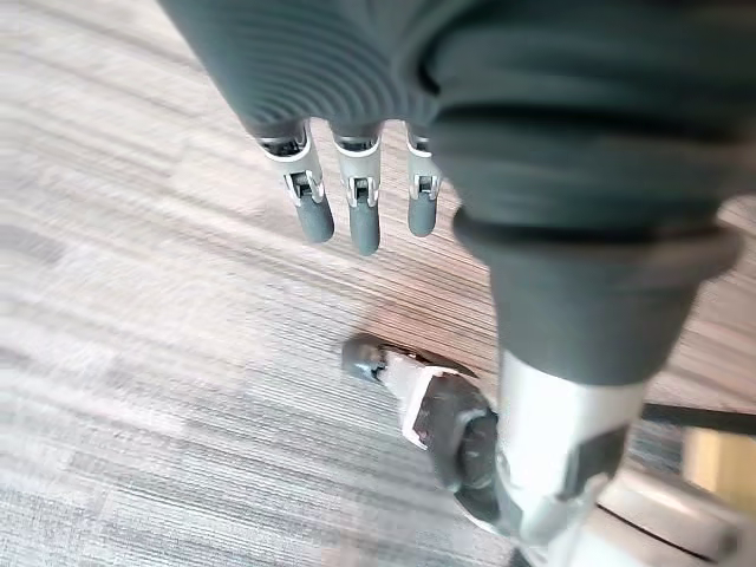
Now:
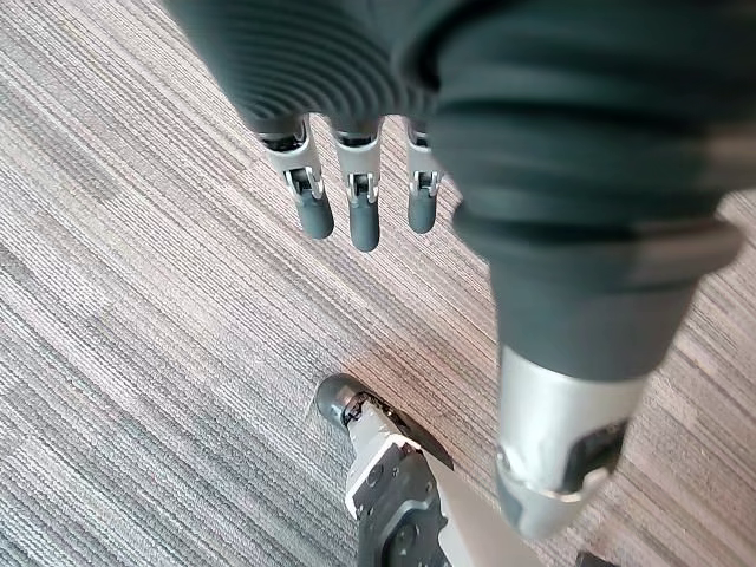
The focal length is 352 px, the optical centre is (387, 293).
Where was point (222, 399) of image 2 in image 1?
[259, 397]
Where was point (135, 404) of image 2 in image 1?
[185, 430]
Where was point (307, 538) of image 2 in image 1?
[382, 475]
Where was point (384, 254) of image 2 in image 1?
hidden
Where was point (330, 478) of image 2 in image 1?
[381, 424]
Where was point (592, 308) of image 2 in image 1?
on the gripper
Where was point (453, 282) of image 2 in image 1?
hidden
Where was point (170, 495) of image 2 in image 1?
[253, 488]
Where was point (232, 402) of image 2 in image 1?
[268, 395]
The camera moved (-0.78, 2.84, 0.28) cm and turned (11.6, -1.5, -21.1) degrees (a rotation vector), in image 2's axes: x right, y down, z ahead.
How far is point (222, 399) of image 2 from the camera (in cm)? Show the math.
Match in image 1: (259, 397)
Lens distortion: small
Corrected for the turn = (259, 397) rotated by (-11.6, 1.5, 21.1) degrees = (217, 420)
Shift in y = 420 - 399 = 21 px
Pixels from centre = 420 - 293 = 127 px
Depth = (focal length * move down - pixels from centre * move ahead) / shift = (352 * 2.84 - 127 * 0.28) / 21 = (999.68 - 35.56) / 21 = 964.12 / 21 = 45.9 cm
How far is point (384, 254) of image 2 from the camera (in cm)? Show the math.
Match in image 1: hidden, so can't triangulate
Estimated depth: about 52.7 cm
